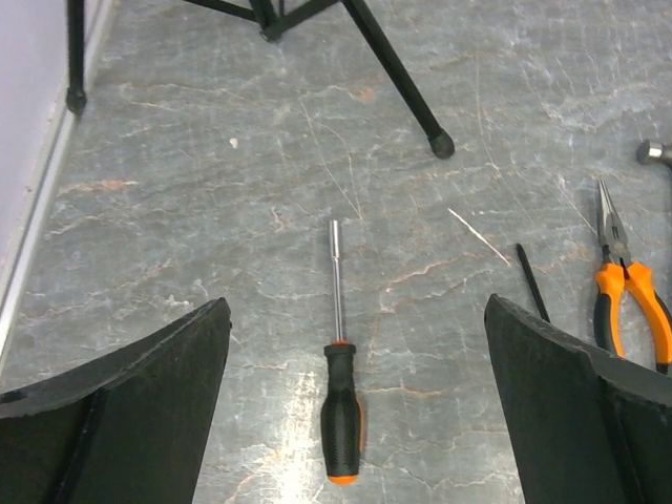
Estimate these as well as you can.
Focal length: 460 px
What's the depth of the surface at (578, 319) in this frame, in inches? Maybe 13.7 inches.
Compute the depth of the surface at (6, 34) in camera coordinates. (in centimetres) That's 42.6 centimetres.
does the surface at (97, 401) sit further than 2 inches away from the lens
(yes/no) yes
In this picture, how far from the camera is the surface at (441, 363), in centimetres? The camera is 34.9 centimetres from the surface at (441, 363).
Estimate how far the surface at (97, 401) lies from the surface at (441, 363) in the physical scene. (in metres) It comes to 0.305 metres.
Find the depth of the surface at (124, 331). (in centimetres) Roughly 37.9 centimetres.
